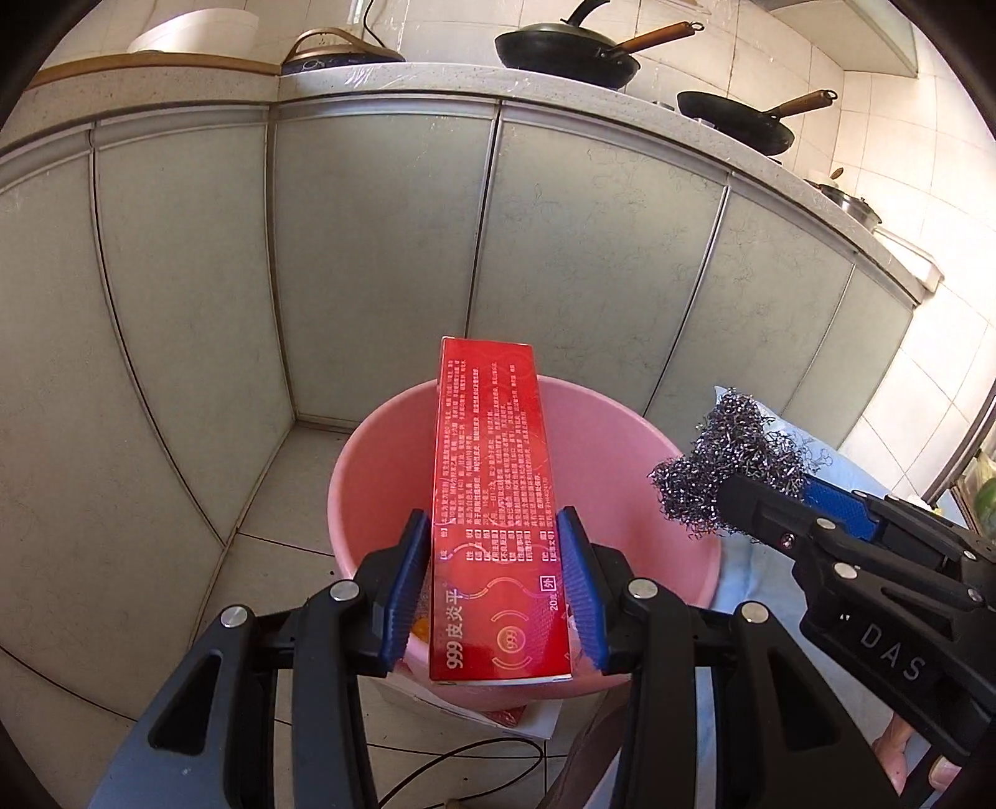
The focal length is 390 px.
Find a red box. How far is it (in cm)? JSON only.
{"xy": [499, 608], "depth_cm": 10.2}
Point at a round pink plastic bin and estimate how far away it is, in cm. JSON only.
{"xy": [603, 450], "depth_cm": 28.8}
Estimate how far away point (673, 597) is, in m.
0.07
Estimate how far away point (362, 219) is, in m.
0.54
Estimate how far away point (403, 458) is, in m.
0.26
